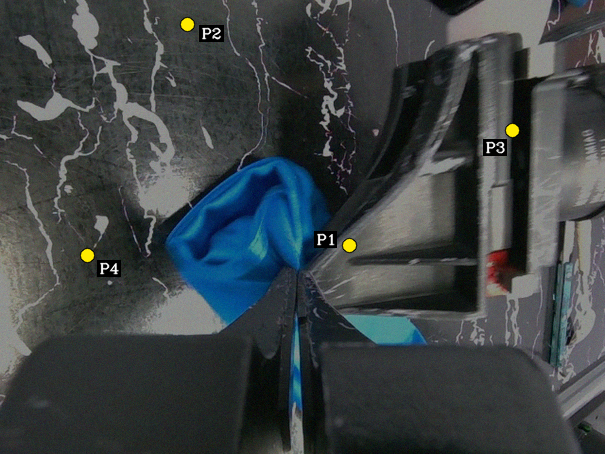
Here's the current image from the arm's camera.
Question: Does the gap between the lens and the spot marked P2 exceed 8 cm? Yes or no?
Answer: yes

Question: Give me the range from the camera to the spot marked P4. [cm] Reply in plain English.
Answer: About 15.3 cm.

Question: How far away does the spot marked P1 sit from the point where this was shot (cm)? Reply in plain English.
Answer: The depth is 14.6 cm.

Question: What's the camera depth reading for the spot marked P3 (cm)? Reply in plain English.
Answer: Approximately 12.8 cm.

